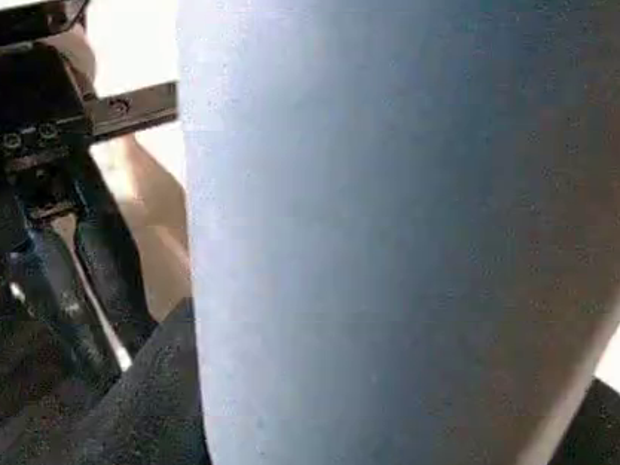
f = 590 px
Query: How long would a straight line from the tube seen at (421, 214) to point (549, 94) be?
Result: about 0.012 m
Query: More than 0.099 m between the camera and the tube seen at (421, 214)? Reply YES or NO.
Result: NO
Query: Report the depth value at point (491, 436).
Result: about 0.057 m
Query: what's the real distance point (329, 204) to point (491, 436)
Result: about 0.029 m
